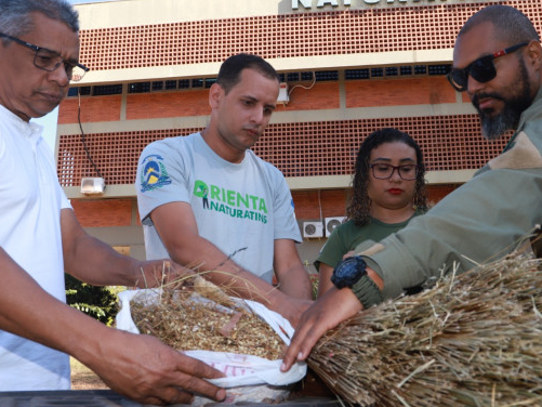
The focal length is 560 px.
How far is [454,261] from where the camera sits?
64.2 inches

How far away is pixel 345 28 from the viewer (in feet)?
58.5

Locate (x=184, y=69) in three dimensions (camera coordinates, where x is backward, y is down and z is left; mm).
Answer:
(-18069, -4354, 2810)

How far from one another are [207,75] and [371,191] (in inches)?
596

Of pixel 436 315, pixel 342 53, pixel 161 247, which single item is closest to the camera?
pixel 436 315

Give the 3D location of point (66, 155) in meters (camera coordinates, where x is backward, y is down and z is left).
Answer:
(-19.27, -1.66, 6.97)

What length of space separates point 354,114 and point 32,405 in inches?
686

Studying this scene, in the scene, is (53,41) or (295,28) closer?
(53,41)

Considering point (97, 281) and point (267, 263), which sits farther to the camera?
point (267, 263)

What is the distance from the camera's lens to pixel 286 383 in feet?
5.31

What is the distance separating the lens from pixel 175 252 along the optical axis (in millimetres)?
2558

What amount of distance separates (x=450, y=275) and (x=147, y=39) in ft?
61.3

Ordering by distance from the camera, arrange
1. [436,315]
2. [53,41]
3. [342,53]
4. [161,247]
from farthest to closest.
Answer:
[342,53], [161,247], [53,41], [436,315]

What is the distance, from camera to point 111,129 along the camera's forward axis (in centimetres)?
1918

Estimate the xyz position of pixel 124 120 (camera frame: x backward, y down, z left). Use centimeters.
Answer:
(-1921, -285, 500)

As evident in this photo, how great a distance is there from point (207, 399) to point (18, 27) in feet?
5.04

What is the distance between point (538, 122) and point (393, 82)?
57.1 feet

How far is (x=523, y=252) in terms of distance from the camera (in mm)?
1597

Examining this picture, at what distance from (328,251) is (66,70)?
1.97 meters

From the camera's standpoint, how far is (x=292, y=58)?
17682 mm

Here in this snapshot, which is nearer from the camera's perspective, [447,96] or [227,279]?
[227,279]

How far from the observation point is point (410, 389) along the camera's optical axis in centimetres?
135

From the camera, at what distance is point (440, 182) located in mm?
16899
